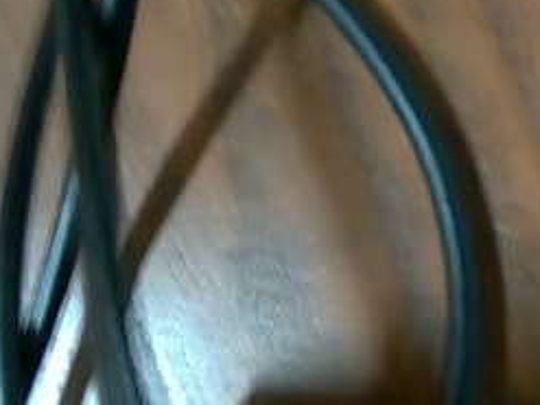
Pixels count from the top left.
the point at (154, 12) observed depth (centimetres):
11.2
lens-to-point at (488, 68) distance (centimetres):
9.9
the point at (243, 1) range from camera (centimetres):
10.9
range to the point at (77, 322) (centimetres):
11.1
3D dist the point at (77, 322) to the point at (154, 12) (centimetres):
4.9
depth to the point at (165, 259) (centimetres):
10.8
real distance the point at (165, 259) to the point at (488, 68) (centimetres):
5.5
